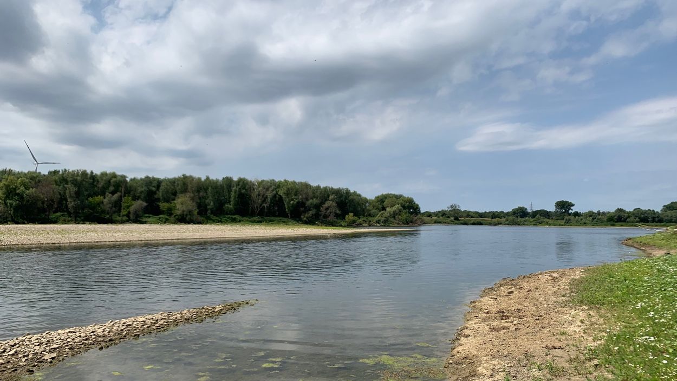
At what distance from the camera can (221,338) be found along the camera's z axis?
16.5 metres

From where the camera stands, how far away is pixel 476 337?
15891 mm

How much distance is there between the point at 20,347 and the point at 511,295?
23.7 metres

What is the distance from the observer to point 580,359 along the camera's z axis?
37.0 ft

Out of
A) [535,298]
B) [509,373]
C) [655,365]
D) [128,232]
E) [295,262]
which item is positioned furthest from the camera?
[128,232]

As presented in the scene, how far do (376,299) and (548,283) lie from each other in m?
11.7

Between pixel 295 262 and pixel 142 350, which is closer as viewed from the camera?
pixel 142 350

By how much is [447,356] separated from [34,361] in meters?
13.7

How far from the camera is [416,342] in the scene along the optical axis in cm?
1617

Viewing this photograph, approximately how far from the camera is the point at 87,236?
67312mm

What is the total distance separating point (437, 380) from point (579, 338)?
5023mm

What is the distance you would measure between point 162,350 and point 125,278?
19250mm

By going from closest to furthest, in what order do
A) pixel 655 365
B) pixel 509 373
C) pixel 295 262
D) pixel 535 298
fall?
pixel 655 365, pixel 509 373, pixel 535 298, pixel 295 262

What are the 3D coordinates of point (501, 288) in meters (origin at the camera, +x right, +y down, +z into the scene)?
(10.98, 6.55, 27.48)

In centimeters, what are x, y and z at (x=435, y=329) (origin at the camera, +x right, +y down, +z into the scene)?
(425, 612, 1797)

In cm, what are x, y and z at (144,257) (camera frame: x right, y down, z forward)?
(-2188, 751, 4606)

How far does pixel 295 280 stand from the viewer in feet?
106

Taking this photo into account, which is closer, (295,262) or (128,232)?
(295,262)

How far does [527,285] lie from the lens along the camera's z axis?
88.9 ft

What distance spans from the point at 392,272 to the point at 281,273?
10.1 m

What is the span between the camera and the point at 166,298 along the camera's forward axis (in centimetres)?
2452

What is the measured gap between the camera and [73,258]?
42812 mm

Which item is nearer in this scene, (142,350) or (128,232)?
(142,350)
